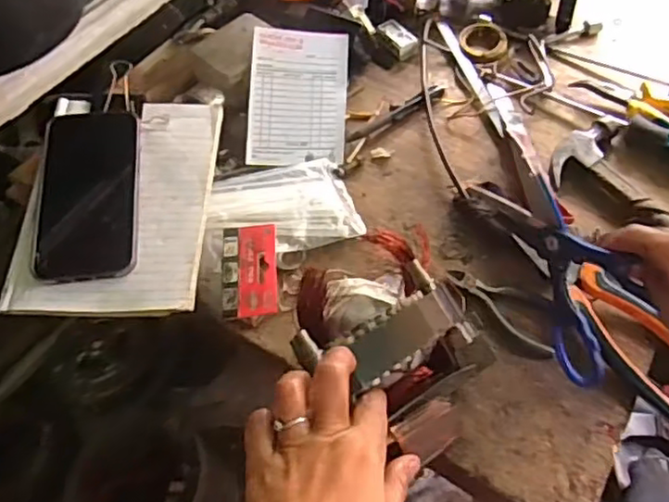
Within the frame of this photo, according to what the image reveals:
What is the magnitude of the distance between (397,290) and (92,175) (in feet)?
2.102

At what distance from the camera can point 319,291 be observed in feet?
1.462

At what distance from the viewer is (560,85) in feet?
2.206

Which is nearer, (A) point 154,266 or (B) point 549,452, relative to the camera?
(B) point 549,452

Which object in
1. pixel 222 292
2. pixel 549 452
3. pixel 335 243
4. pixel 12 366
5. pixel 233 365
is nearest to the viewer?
pixel 549 452

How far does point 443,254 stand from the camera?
1.910ft

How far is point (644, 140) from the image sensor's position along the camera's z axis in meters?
0.607

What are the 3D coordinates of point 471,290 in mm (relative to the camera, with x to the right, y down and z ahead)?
(121, 34, 554)

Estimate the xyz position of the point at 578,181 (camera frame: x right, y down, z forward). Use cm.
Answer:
(24.1, -6.8, 60.0)

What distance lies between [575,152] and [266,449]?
1.351ft

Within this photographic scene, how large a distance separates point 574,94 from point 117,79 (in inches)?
18.74

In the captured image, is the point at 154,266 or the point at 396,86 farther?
the point at 396,86

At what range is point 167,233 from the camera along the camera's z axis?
1.885 ft

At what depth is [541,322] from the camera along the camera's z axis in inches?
21.39

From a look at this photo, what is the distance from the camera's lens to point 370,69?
27.64 inches

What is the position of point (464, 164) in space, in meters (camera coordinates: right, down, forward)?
(0.135, -0.090, 0.636)

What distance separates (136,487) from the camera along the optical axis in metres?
0.653

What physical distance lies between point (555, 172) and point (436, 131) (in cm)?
13.5

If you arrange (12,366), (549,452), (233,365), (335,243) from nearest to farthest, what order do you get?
(549,452)
(335,243)
(233,365)
(12,366)

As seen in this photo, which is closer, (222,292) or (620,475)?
(222,292)

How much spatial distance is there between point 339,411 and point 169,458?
351 mm

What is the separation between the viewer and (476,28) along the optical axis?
0.716 m

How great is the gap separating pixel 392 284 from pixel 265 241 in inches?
5.29
